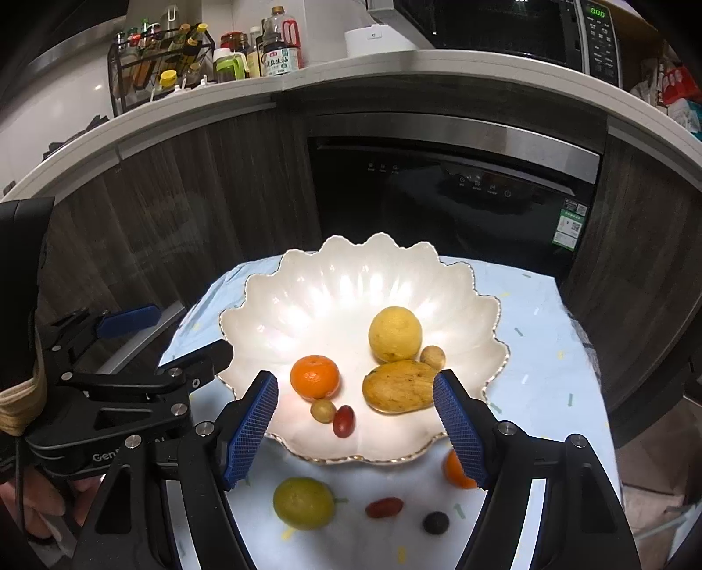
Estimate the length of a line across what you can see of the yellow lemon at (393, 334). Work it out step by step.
Real span ≈ 5.2 cm
Edge pixels: (368, 337), (422, 331)
Span in the image = √((422 − 368)² + (337 − 331)²) = 54 px
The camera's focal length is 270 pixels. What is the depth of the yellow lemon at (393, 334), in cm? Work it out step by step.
Depth = focal length × real span ÷ span in the image = 270 × 5.2 ÷ 54 = 26.0 cm
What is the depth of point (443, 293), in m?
0.31
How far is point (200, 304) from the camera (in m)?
0.37
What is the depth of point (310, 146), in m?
0.55
